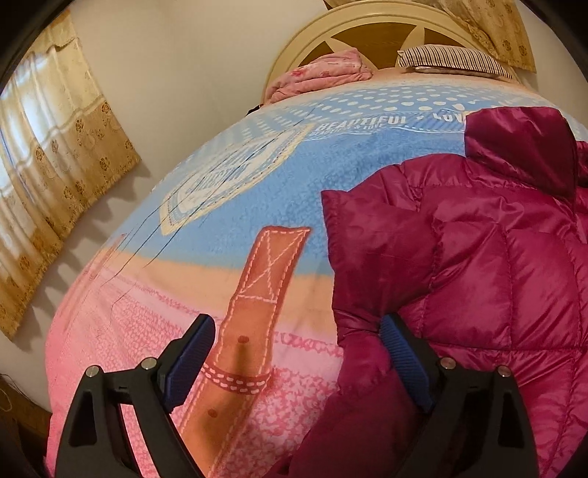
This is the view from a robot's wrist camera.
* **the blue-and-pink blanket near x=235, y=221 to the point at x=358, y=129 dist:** 226mm.
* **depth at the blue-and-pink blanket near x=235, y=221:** 227mm.
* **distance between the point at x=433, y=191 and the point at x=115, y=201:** 1514mm.
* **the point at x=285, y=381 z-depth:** 104mm.
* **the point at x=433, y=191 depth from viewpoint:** 114mm.
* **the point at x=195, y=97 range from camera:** 1369mm.
